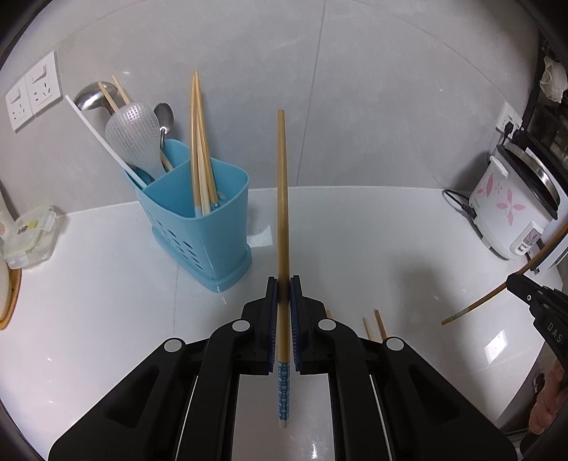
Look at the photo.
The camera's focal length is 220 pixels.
1. Work out whether pixel (198, 245) or pixel (393, 130) is the more distant one.
pixel (393, 130)
2. Calculate the distance from pixel (388, 104) to pixel (218, 315).
15.8 in
3. Which is closest to the camera between pixel (218, 315) and pixel (406, 200)?
pixel (218, 315)
4. Looking at this photo, what's the depth of pixel (388, 104)?
11.2 in
5. How far from the camera would you say pixel (224, 287) is?
10.2 in
